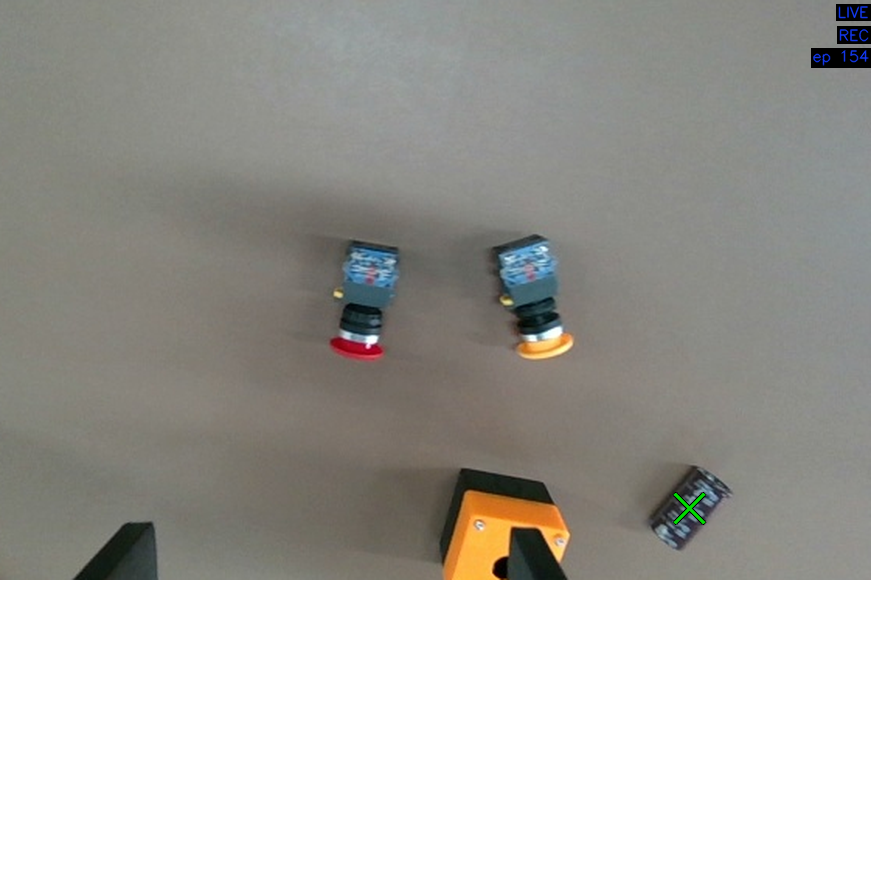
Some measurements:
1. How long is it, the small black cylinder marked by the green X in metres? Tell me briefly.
Around 0.063 m, longest side.
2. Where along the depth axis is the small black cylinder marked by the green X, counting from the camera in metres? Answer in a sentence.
The depth is 0.460 m.
